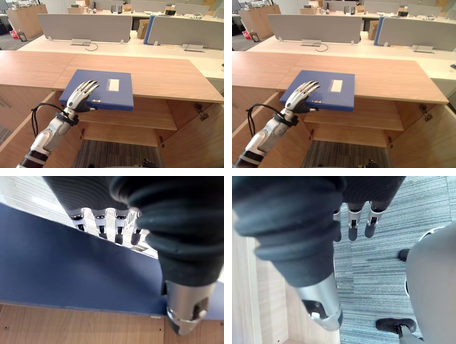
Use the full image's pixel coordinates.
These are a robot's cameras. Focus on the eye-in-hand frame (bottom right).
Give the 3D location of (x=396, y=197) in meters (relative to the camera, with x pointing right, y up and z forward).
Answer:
(0.282, 0.333, 0.535)

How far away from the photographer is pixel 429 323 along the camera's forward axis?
0.418 ft

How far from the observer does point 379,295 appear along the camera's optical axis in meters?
0.578

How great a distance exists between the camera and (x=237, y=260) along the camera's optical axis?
265mm

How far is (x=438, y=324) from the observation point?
116 mm

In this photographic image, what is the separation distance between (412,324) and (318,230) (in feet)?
2.153

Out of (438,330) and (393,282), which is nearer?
(438,330)

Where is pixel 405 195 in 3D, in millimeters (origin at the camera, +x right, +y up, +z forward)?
(319, 335, 520)

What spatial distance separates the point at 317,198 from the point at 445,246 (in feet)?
0.453

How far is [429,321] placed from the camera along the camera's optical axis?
12.7 centimetres

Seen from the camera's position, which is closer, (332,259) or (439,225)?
(332,259)

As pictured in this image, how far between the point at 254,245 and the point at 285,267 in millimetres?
285

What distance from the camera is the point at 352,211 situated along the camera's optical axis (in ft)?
0.446

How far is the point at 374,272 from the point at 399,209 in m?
0.347

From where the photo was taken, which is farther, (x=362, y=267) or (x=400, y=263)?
(x=362, y=267)

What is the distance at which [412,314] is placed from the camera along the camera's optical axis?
523 mm

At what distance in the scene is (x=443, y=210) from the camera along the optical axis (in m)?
0.467
